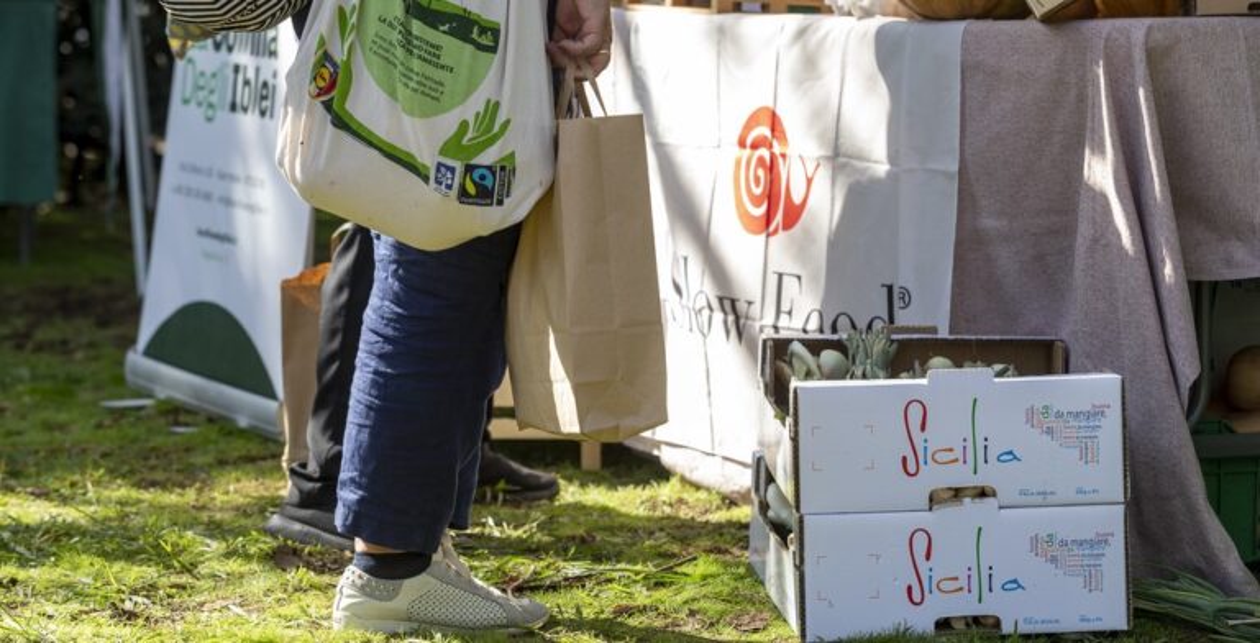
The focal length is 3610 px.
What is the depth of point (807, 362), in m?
5.869
